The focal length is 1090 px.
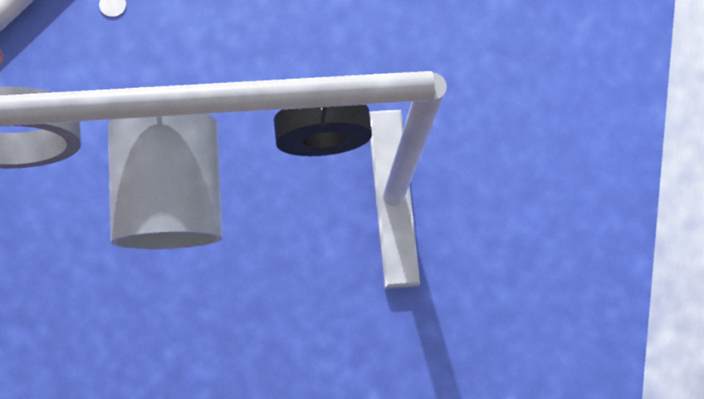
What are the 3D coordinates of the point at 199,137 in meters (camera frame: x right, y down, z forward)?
(-0.101, -0.041, 0.726)

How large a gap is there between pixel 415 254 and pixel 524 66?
212mm

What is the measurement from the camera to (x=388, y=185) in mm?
916

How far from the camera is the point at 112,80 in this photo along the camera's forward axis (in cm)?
98.2

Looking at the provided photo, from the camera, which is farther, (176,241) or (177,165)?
(176,241)

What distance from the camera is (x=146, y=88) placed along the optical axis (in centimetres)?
70.0

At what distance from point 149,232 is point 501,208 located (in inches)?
14.80

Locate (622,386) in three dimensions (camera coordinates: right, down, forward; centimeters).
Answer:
(23.0, 15.9, 93.2)

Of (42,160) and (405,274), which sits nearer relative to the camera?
(42,160)

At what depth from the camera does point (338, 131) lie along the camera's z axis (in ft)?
2.586

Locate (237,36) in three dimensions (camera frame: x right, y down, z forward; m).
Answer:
(-0.105, -0.149, 1.002)

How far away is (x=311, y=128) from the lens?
2.544ft

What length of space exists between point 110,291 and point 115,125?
0.790 ft

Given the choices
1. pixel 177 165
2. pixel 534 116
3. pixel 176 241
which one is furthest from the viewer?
pixel 534 116

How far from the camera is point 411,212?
3.125 feet

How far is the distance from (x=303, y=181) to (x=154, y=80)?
16.4cm

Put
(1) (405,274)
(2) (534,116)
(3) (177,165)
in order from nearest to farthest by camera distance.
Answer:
1. (3) (177,165)
2. (1) (405,274)
3. (2) (534,116)

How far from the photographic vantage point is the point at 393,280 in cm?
93.3

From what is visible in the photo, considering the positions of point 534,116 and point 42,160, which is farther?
point 534,116

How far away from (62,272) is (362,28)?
34.7cm

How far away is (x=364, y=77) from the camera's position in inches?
27.94

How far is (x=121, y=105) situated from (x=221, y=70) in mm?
305

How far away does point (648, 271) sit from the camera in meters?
0.963
